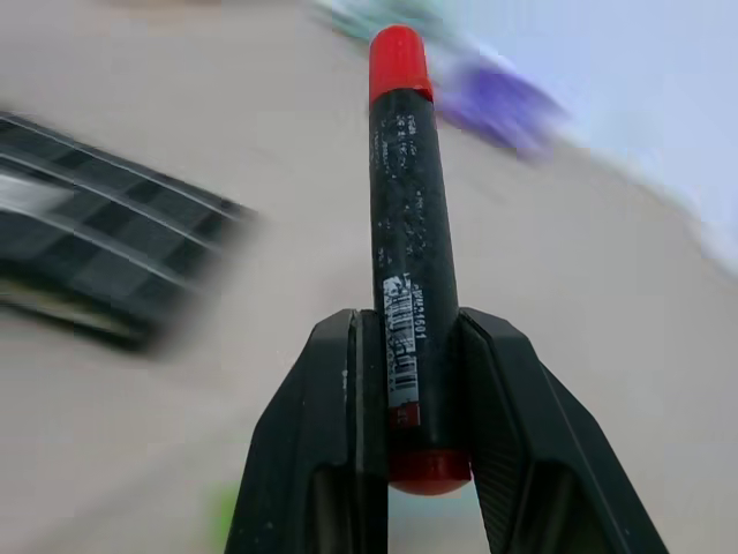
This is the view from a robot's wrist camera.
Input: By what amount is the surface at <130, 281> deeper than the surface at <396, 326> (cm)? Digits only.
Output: 13.1
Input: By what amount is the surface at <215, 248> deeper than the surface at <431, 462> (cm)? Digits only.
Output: 18.8
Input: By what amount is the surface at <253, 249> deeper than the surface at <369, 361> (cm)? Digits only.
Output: 19.7
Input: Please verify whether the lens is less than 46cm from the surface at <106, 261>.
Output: Yes.
